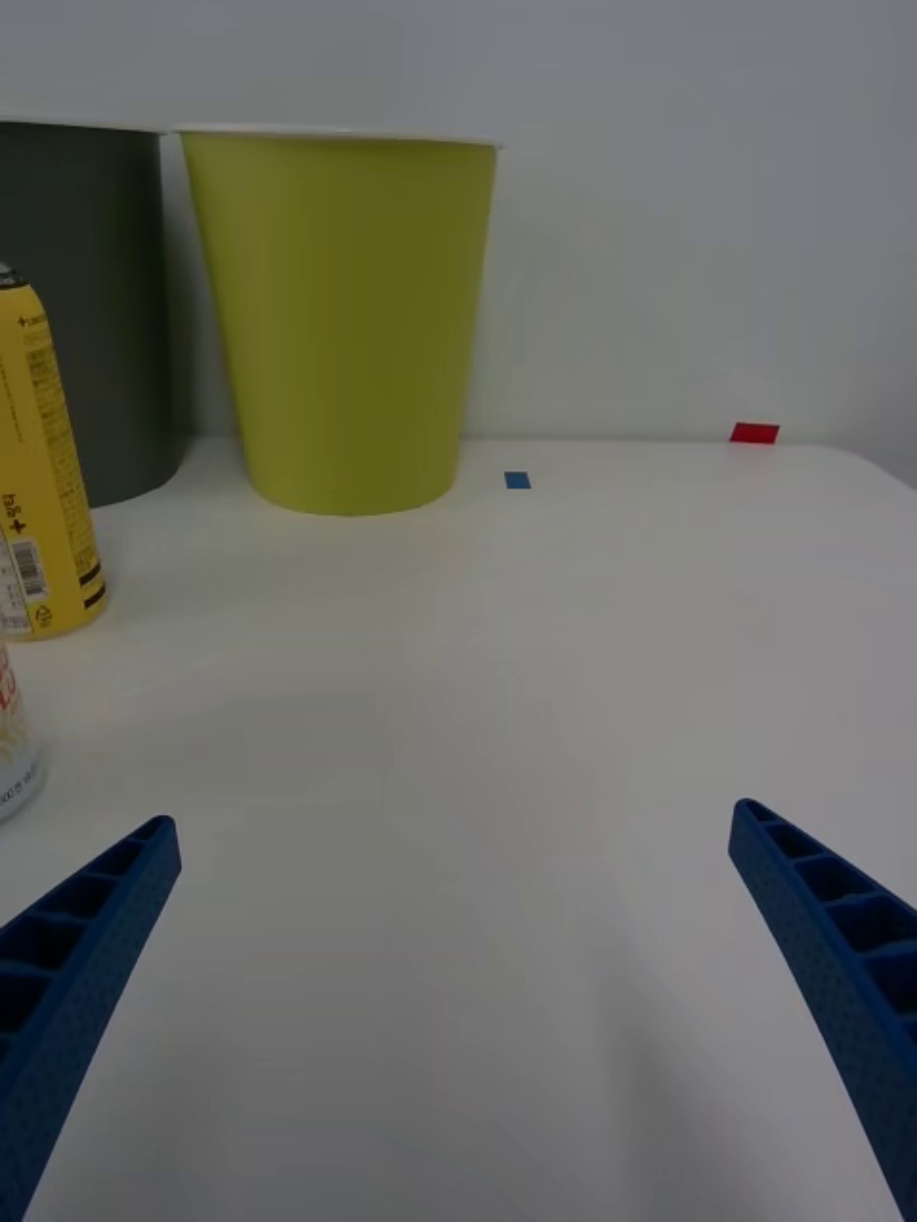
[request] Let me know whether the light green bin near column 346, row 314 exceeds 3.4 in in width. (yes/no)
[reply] yes
